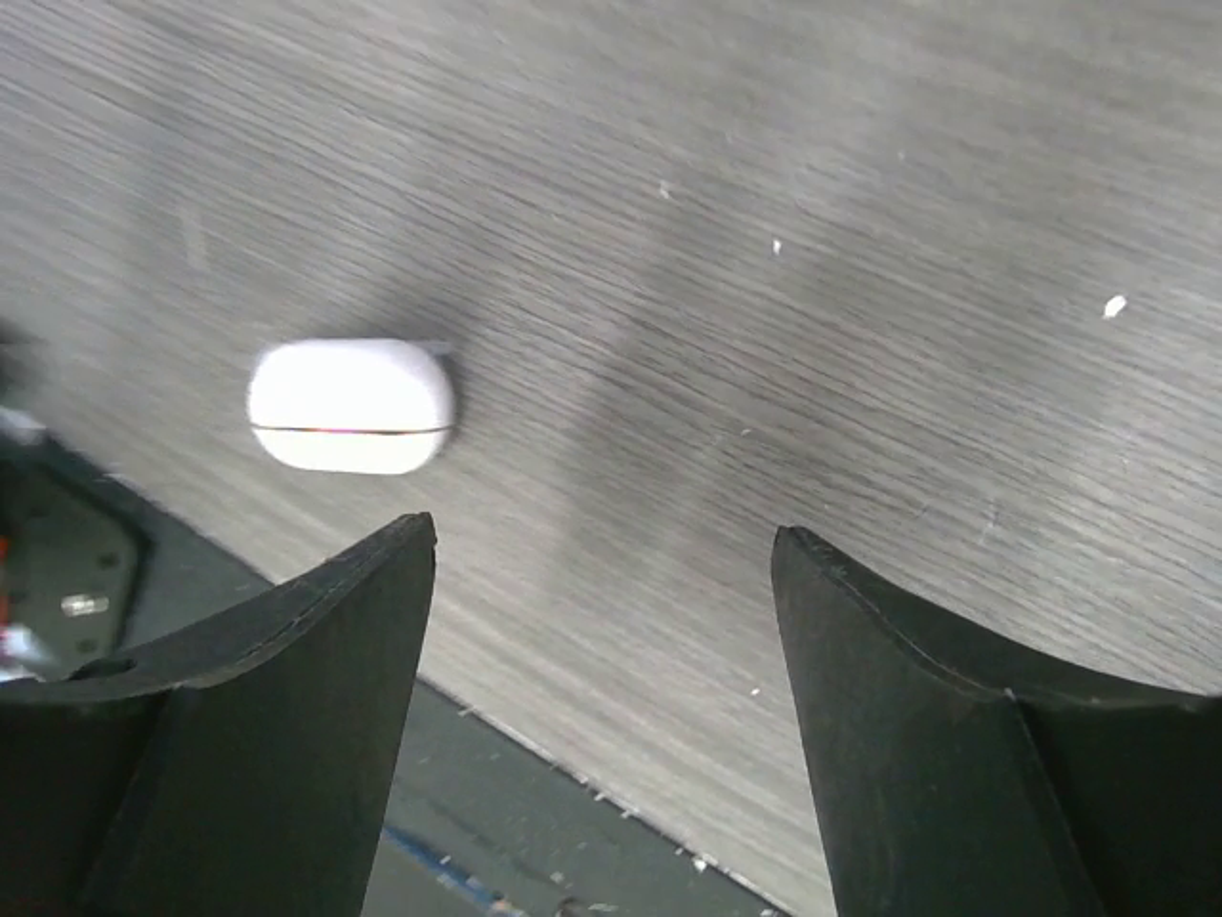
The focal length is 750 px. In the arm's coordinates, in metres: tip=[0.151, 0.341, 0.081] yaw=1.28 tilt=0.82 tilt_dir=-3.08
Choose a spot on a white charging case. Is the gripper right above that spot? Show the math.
White charging case: at (333, 405)
Going straight down, the gripper lands at: (686, 495)
Error right in the image ≈ -0.102 m
Error up in the image ≈ 0.024 m
Image right, in the arm's axes = (cos(yaw), sin(yaw)) = (cos(1.28), sin(1.28)) = (0.287, 0.958)
Image up, in the arm's axes = (-sin(yaw), cos(yaw)) = (-0.958, 0.287)
Move = error right × image right + error up × image up = -0.102 × (0.287, 0.958) + 0.024 × (-0.958, 0.287) = (-0.052, -0.091) m
Goal = tip + move = (0.151, 0.341) + (-0.052, -0.091) = (0.099, 0.250) m
Distance to move = √((-0.052)² + (-0.091)²) = 0.105 m
Lined up (within 0.02 m)? 0.105 ≥ 0.02, so no
